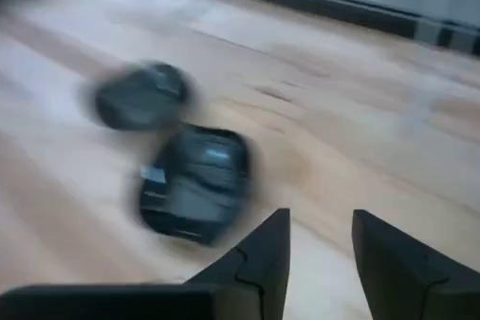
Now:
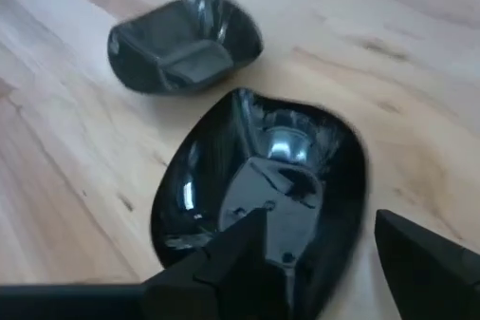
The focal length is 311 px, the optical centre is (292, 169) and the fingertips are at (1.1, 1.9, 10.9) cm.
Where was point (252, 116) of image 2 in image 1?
[190, 137]
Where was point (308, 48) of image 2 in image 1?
[227, 95]
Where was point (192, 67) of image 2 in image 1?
[150, 112]
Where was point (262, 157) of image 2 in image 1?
[198, 163]
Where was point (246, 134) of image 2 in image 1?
[188, 150]
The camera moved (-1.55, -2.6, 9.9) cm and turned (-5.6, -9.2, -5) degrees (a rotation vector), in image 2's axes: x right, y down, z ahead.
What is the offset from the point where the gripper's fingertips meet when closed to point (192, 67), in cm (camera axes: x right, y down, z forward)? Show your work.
In image 1: (150, 112)
Lens distortion: small
With the camera's turn undone = (150, 112) rotated by (5.6, 9.2, 5) degrees = (211, 74)
Parallax in x = 211 - 192 = 19 px
Pixels from centre = 211 - 292 = -81 px
Depth = (focal length * move right - pixels from centre * move ahead) / parallax = (311 * (-1.55) - (-81) * 9.9) / 19 = (-482.05 - (-801.9)) / 19 = 319.85 / 19 = 16.8 cm
Right of the camera = (x - centre x) * depth / focal length = (192 - 292) * 16.8 / 311 = -5.4 cm
Down from the camera = (y - centre y) * depth / focal length = (67 - 169) * 16.8 / 311 = -5.5 cm
Offset = (right, down, depth) - fingertips = (-5.4, -5.5, 16.8) - (1.1, 1.9, 10.9) = (-6.5, -7.4, 5.9) cm
Would the fingertips close on that exact spot? no
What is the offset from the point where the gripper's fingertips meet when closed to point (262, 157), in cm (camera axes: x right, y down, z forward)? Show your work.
In image 1: (198, 163)
Lens distortion: small
With the camera's turn undone = (198, 163) rotated by (5.6, 9.2, 5) degrees = (252, 127)
Parallax in y = 127 - 157 = -30 px
Pixels from centre = 127 - 169 = -42 px
Depth = (focal length * move down - pixels from centre * move ahead) / parallax = (311 * (-2.6) - (-42) * 9.9) / (-30) = (-808.6 - (-415.8)) / (-30) = -392.8 / (-30) = 13.1 cm
Right of the camera = (x - centre x) * depth / focal length = (262 - 292) * 13.1 / 311 = -1.3 cm
Down from the camera = (y - centre y) * depth / focal length = (157 - 169) * 13.1 / 311 = -0.5 cm
Offset = (right, down, depth) - fingertips = (-1.3, -0.5, 13.1) - (1.1, 1.9, 10.9) = (-2.4, -2.4, 2.2) cm
Would the fingertips close on that exact spot? no
